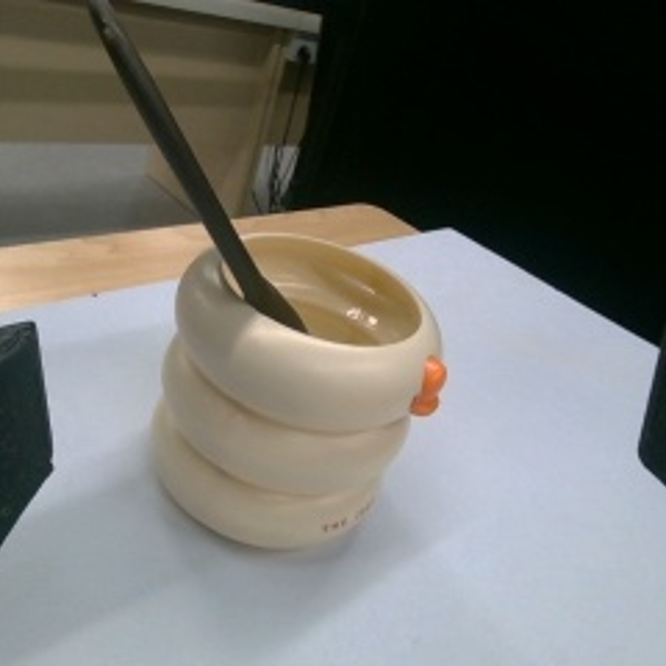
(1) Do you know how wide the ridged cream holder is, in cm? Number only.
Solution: 9.6
